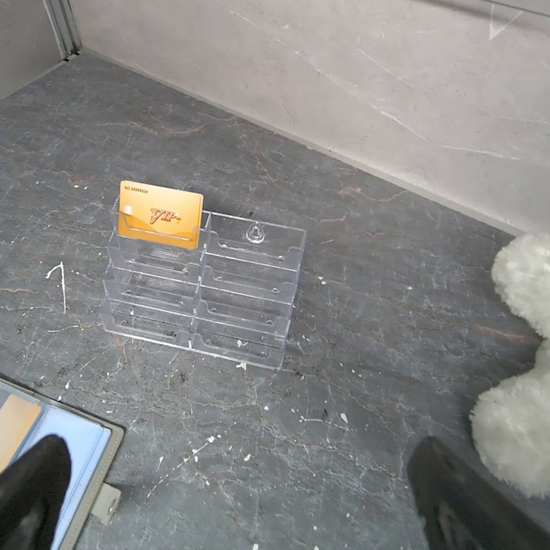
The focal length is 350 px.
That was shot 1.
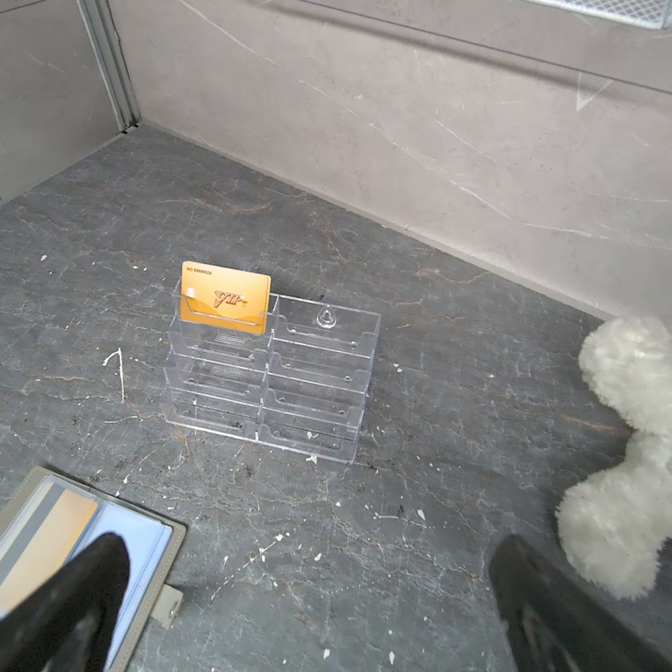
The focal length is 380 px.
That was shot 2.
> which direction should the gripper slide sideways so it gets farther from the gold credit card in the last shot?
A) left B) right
B) right
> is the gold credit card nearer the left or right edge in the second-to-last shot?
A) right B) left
B) left
